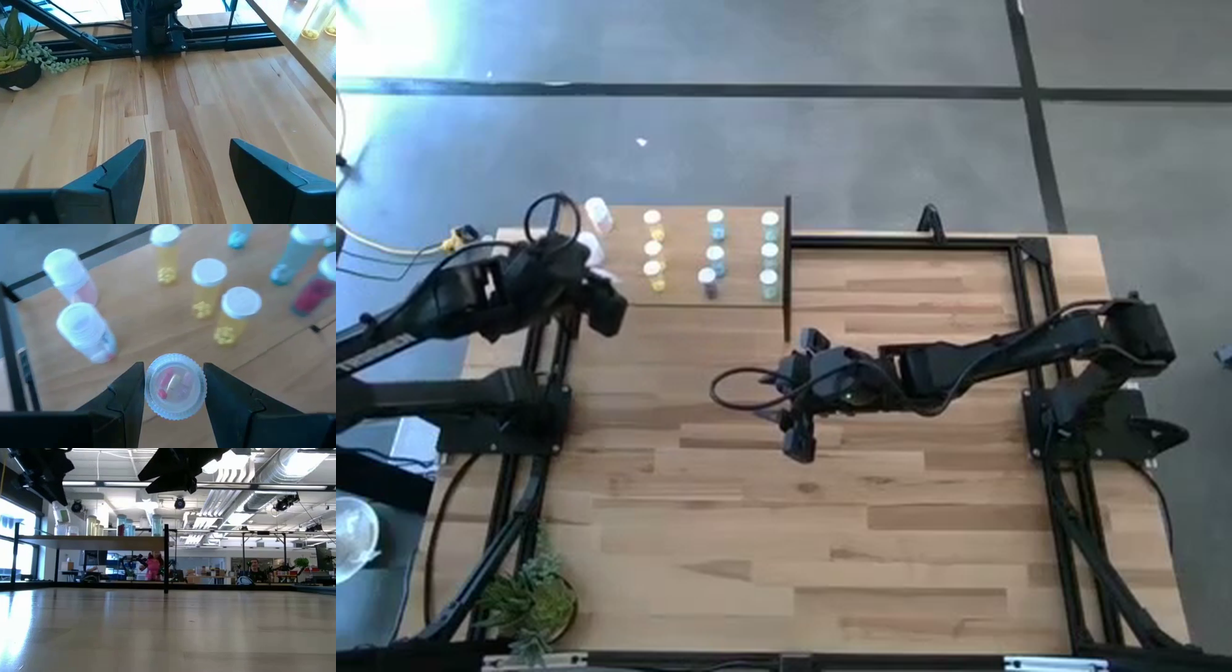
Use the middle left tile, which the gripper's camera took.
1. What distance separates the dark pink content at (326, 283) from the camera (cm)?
17.2 cm
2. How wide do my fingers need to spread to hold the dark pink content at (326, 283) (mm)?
21 mm
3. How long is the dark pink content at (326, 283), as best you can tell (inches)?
1.7 in
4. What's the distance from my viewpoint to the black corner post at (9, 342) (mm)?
182 mm
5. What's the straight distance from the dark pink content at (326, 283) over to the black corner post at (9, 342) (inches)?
11.2 in
